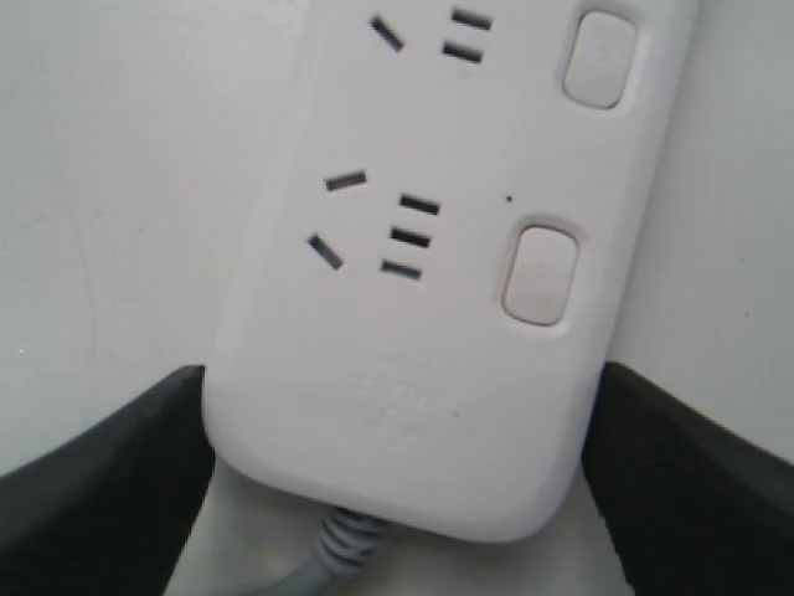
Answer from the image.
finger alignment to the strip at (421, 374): Right by 0.3 cm, then up by 1.6 cm.
